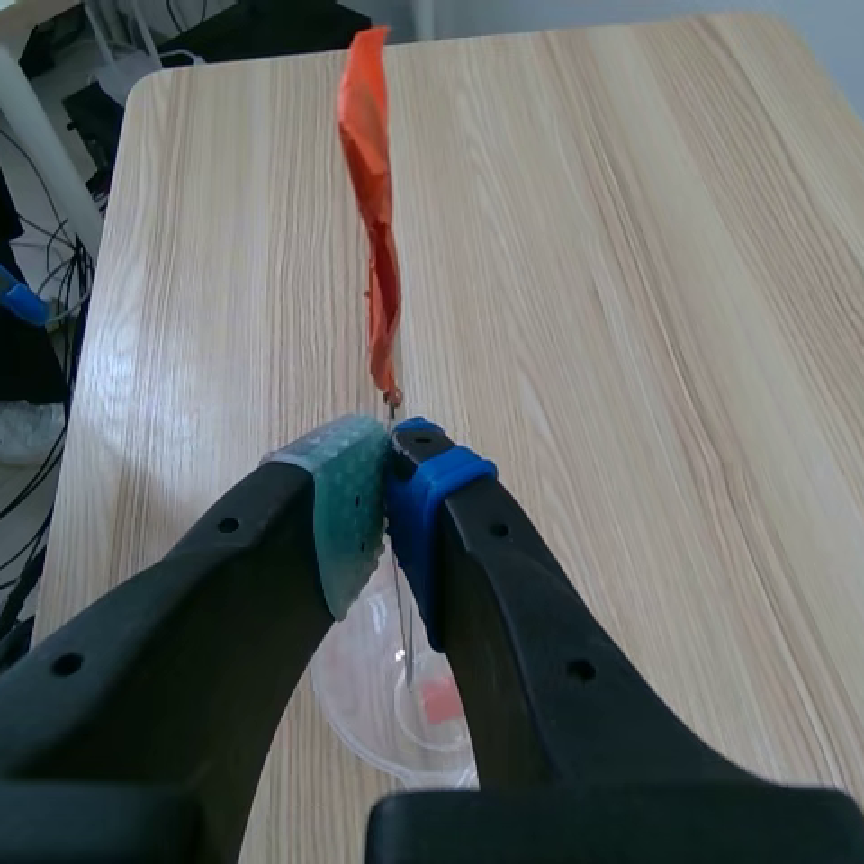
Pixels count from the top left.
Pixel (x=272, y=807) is 0 mm above the tabletop.
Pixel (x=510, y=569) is 285 mm above the tabletop.
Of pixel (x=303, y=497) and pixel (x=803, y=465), pixel (x=303, y=497) is higher.
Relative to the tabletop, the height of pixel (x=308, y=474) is 273 mm.
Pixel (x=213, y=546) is 284 mm above the tabletop.
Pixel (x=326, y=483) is 269 mm above the tabletop.
